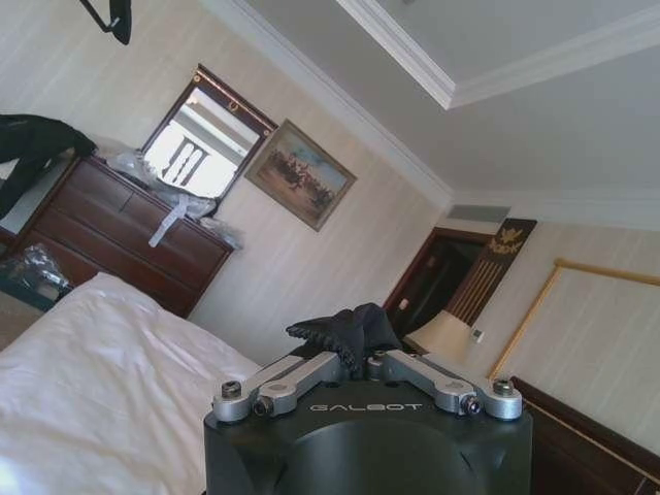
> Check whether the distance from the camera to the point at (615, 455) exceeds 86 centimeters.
Yep.
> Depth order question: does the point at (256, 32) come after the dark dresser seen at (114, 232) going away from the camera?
Yep.
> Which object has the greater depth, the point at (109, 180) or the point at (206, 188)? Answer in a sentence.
For the point at (109, 180) versus the point at (206, 188), the deeper object is the point at (206, 188).
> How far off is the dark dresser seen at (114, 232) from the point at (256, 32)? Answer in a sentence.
As the crow flies, the point at (256, 32) to the dark dresser seen at (114, 232) is 193 centimeters.
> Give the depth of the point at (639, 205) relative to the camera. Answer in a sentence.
From where the picture was taken, the point at (639, 205) is about 237 centimeters away.
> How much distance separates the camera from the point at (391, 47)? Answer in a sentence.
The distance between the lens and the point at (391, 47) is 262 centimeters.
